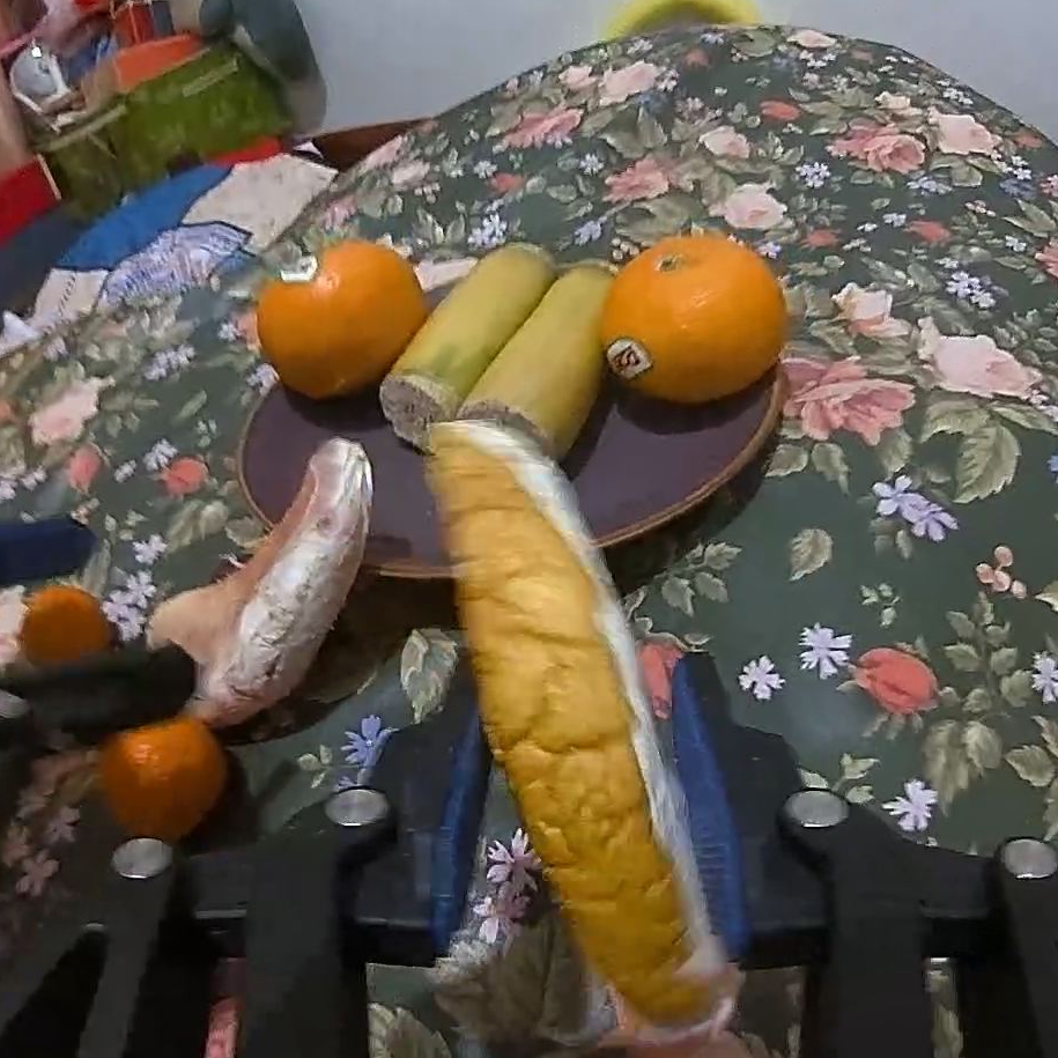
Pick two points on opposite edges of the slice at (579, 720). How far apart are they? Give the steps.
Actual span ≈ 2.2 cm
Edge pixels: (492, 748), (647, 699)
Apparent span = √((647 - 492)² + (748 - 699)²) = 163 px
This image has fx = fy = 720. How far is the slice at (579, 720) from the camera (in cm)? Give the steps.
Depth = focal length × actual span / apparent span = 720 × 2.2 / 163 = 9.7 cm
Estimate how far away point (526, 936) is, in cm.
13.5
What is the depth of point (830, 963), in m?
0.053
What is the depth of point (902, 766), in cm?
15.4
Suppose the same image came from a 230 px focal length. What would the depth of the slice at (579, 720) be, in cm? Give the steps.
Depth = focal length × actual span / apparent span = 230 × 2.2 / 163 = 3.1 cm
